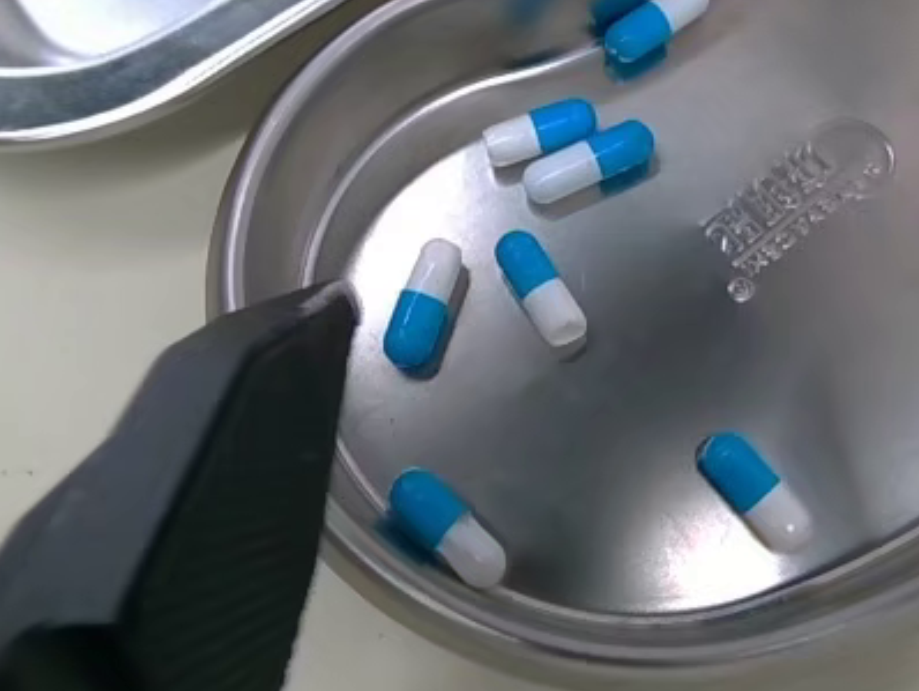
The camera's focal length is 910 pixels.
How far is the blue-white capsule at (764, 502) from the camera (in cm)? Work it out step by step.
Physical size ≈ 2.1 cm
Edge pixels: (708, 439), (802, 544)
Size in pixels = √((802 - 708)² + (544 - 439)²) = 141 px
Distance from the camera = focal length × physical size / size in pixels = 910 × 2.1 / 141 = 13.6 cm
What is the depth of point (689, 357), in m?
0.144
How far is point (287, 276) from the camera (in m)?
0.137
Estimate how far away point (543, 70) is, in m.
0.156
